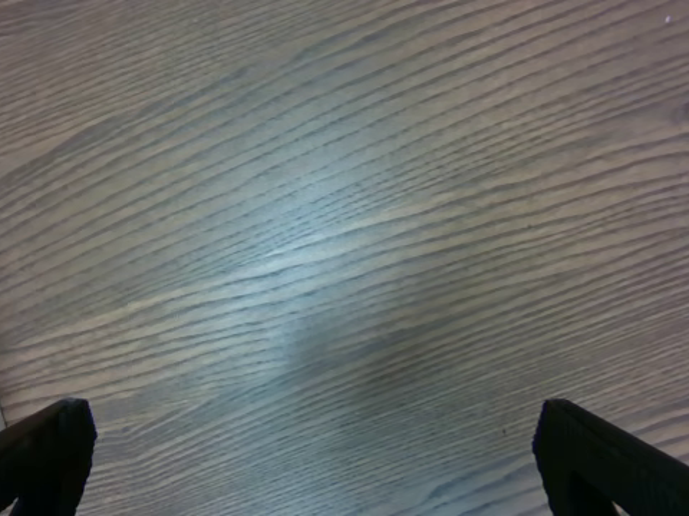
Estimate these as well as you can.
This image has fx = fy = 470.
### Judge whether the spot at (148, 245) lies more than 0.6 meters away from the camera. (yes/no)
no

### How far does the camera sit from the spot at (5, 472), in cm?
Depth: 6.7 centimeters.

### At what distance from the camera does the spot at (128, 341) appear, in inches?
I'd estimate 11.2 inches.

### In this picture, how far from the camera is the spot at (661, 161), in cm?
About 29.5 centimeters from the camera.

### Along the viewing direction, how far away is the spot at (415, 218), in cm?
29.1 centimeters from the camera.

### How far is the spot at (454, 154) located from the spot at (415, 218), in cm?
Looks like 4.7 centimeters.

